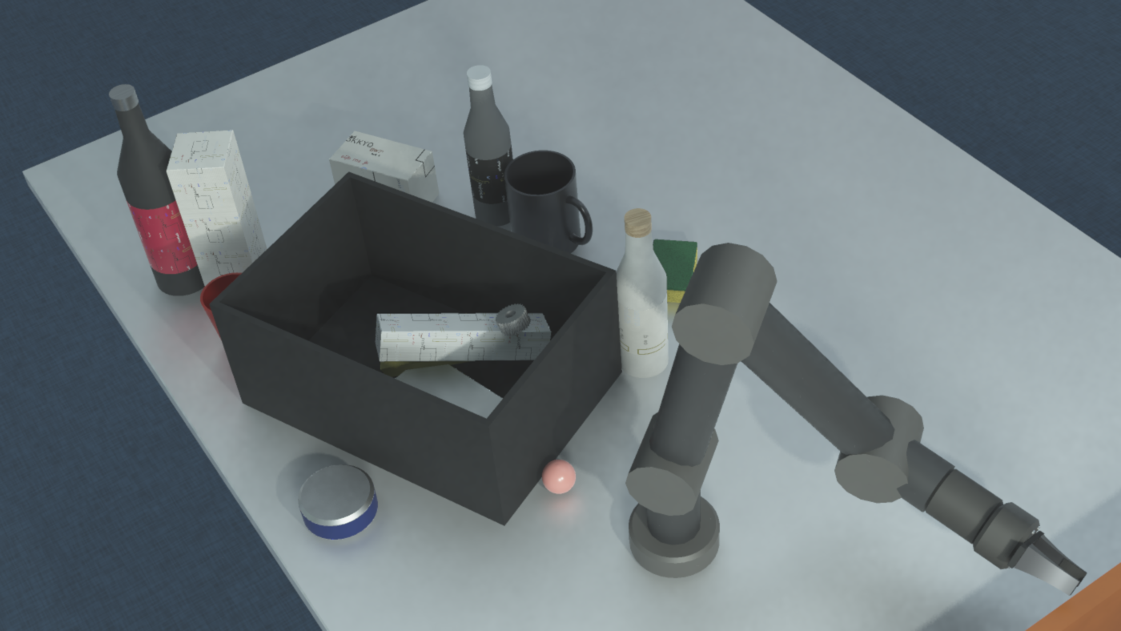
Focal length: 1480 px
- farther-by the bottle at pixel (487, 149) vs the ball at pixel (558, 476): 0.8 ft.
- the box at pixel (215, 202) camera distance: 5.9 ft.
- 3D dist the ball at pixel (558, 476) to the bottle at pixel (487, 149): 1.6 ft.
- line length the box at pixel (215, 202) to the mug at pixel (547, 210): 1.3 ft.
